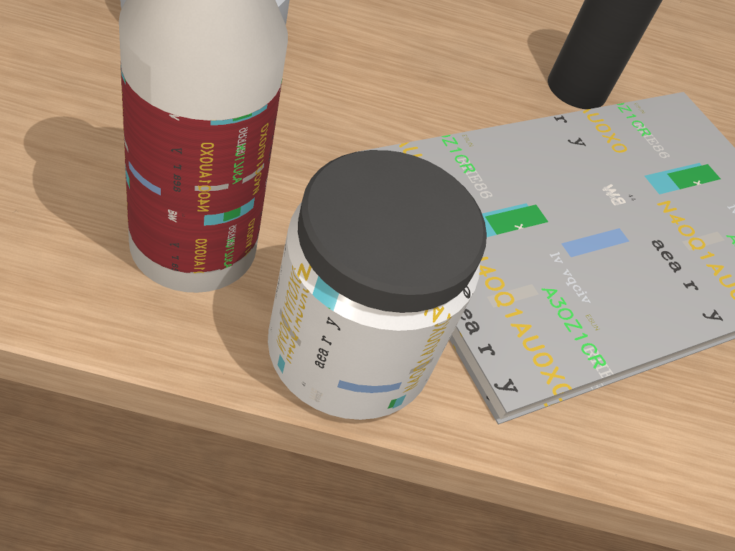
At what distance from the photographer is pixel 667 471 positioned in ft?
1.212

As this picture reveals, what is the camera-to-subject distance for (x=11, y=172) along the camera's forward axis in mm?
397

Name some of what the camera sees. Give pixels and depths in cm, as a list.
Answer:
- book [593, 247]: 43.0 cm

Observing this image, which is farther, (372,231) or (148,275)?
(148,275)

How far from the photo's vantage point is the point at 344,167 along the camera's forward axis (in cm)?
30.9

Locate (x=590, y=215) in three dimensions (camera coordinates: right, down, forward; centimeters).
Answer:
(12.2, -3.3, 44.4)

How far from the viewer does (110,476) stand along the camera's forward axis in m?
0.947

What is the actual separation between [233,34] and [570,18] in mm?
377

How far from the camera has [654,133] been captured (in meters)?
0.500

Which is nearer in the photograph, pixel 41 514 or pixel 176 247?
pixel 176 247

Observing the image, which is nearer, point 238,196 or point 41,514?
point 238,196

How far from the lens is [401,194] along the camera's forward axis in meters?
0.306

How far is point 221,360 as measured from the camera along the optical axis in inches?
14.08

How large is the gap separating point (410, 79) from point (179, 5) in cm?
25.4

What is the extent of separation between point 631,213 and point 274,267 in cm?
20.3

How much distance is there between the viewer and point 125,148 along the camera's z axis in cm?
32.9

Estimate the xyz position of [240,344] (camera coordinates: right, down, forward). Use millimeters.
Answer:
(-57, 31, 365)

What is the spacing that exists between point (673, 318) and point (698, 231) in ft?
0.230
